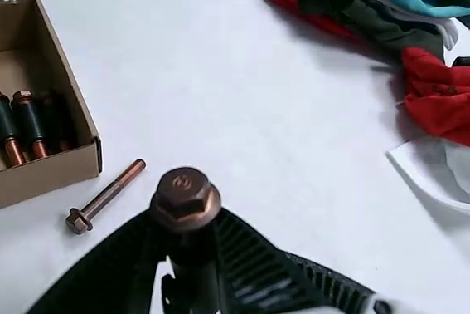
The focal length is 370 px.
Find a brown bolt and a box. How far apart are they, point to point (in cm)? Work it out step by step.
Brown bolt: at (185, 202), depth ≈ 11.9 cm
Box: at (1, 46), depth ≈ 34.9 cm
Gap across the image ≈ 21.5 cm
Depth gap = 34.9 - 11.9 = 23.0 cm
Total distance = sqrt(gap across the image^2 + depth gap^2) = sqrt(21.5^2 + 23.0^2) = 31.5 cm
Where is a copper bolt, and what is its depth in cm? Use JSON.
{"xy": [78, 221], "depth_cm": 26.2}
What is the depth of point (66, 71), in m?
0.289
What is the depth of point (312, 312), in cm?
7.7
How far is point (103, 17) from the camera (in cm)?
40.4
